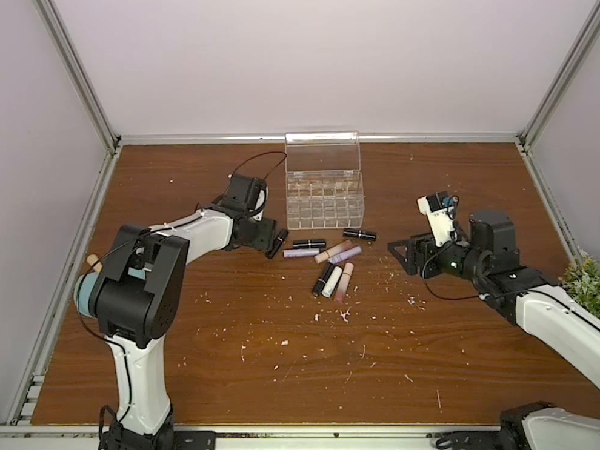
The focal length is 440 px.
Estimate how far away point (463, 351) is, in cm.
86.2
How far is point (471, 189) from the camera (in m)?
1.13
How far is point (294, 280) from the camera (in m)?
0.97
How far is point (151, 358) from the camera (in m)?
0.59
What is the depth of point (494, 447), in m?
0.74
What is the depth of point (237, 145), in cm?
123.7
